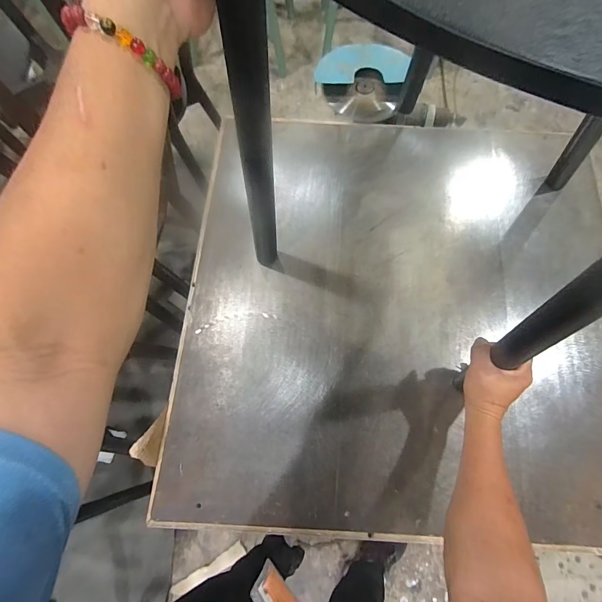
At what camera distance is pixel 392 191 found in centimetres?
70.6

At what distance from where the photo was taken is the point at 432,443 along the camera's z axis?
1.684 ft

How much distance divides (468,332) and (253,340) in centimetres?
38.2

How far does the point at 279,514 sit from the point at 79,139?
511 millimetres

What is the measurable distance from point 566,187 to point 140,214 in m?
0.784

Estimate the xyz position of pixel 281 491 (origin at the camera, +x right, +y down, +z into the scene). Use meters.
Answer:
(-0.027, 0.298, 0.503)

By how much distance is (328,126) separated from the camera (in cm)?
74.3

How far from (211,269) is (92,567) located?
41.52 inches

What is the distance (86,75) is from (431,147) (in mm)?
683

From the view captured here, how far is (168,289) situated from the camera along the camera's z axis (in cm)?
128.0

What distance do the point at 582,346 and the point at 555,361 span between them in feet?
0.220

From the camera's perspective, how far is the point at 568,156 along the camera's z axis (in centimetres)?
59.2

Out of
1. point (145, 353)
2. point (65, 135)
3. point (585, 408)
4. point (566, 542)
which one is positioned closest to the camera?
point (65, 135)

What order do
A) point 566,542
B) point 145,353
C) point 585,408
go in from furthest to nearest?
point 145,353 → point 585,408 → point 566,542

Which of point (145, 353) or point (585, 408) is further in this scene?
point (145, 353)

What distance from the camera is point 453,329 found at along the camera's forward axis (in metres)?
0.579

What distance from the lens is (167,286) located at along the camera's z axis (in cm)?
127.4

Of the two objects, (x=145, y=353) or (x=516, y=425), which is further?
(x=145, y=353)

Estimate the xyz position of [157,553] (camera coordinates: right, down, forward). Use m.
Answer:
(-0.453, 0.813, 1.056)

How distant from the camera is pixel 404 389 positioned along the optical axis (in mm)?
545

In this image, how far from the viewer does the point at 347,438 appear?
20.68 inches

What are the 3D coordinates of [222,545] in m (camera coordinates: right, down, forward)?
(-0.254, 0.813, 1.077)

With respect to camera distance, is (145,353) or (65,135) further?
(145,353)
